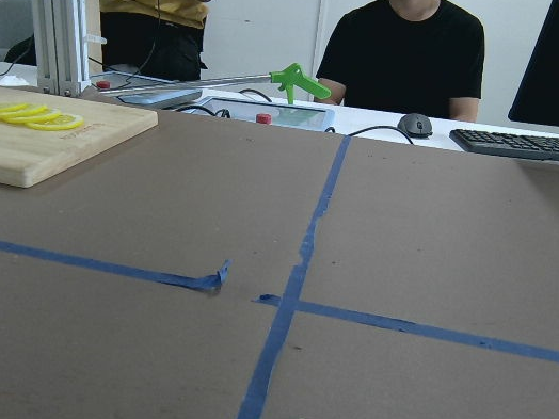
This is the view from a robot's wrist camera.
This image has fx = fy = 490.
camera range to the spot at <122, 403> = 8.4 inches.
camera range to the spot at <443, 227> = 16.4 inches.
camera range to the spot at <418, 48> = 57.5 inches.
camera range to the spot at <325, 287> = 12.4 inches.
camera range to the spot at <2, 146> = 17.4 inches.
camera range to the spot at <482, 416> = 9.0 inches.
